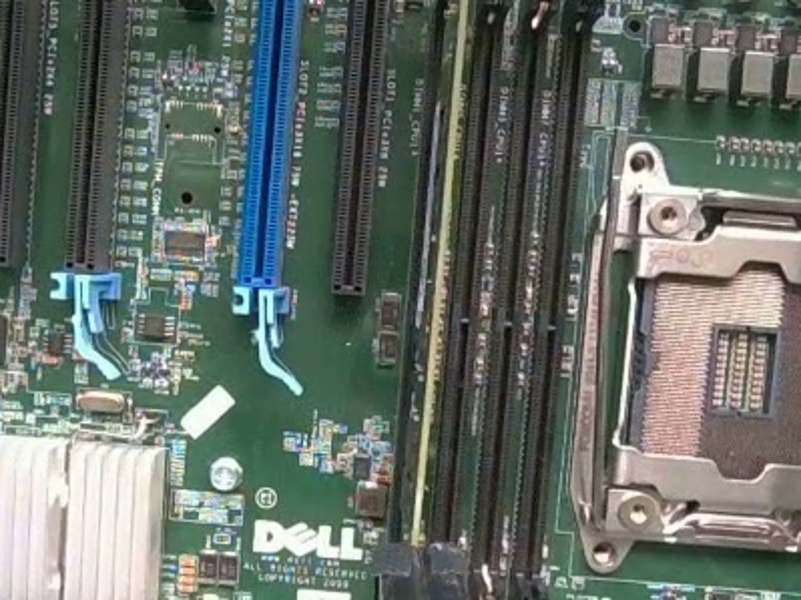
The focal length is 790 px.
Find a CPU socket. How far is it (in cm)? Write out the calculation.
Pixel: (745, 314)
Endpoints: (727, 544), (756, 196)
Apparent size = sqrt((756 - 727)**2 + (544 - 196)**2) = 349 px
Actual size ~ 8.3 cm
Distance from the camera = focal length * actual size / apparent size = 790 * 8.3 / 349 = 18.8 cm
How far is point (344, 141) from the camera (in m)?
0.18
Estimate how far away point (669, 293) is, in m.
0.19
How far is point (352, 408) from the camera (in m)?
0.19
